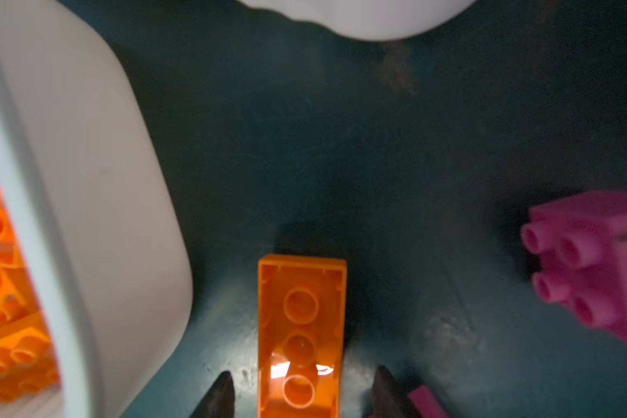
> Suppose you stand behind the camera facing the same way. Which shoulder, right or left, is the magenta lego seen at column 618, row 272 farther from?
left
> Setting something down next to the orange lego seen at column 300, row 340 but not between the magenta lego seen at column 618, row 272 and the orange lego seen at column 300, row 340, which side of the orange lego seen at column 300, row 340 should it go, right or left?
left
